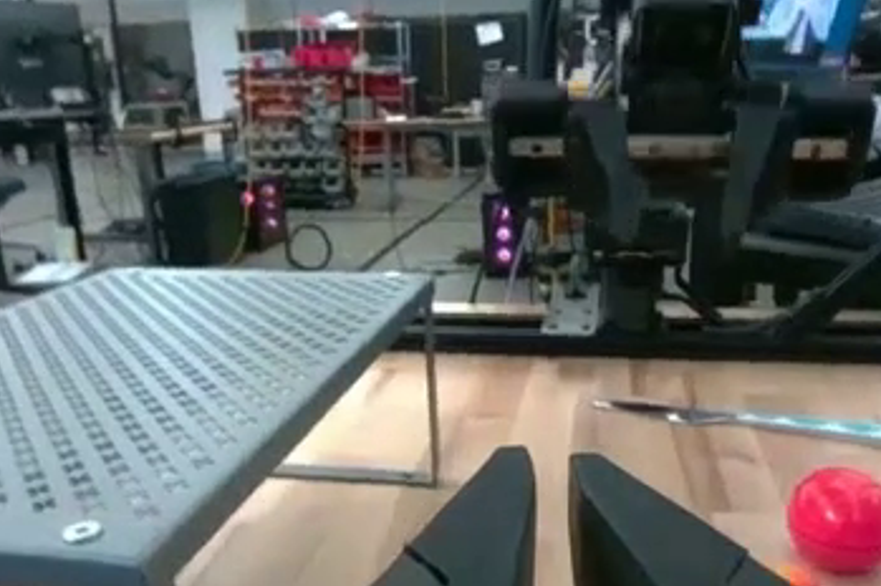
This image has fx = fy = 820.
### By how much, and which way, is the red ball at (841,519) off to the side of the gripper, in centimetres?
14.8 cm right

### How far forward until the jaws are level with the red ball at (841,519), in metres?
0.208 m

